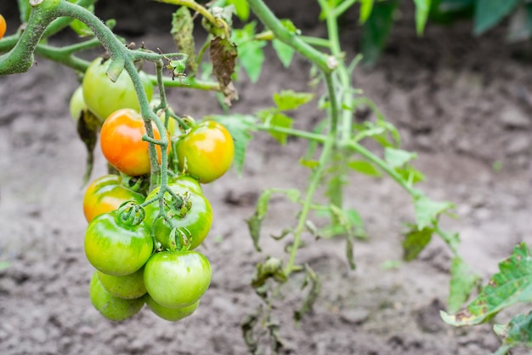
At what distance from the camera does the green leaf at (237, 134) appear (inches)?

~39.1 inches.

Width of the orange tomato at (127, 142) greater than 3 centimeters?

Yes.

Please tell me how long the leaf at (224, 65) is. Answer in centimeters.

~6.6 centimeters.

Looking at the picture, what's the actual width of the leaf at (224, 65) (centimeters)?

~2.1 centimeters.

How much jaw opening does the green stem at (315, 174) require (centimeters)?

~1.2 centimeters.

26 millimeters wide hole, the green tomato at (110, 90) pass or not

No.

